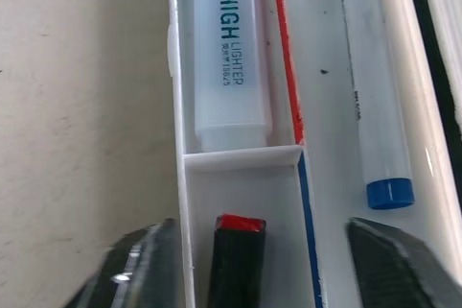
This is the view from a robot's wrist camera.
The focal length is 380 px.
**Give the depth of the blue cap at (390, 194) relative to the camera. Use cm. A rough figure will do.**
Around 11 cm.

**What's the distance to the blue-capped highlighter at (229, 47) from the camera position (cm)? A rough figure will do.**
Around 12 cm.

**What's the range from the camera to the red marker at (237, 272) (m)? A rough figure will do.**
Looks like 0.11 m.

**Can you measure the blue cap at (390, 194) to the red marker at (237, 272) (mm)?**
The distance is about 51 mm.

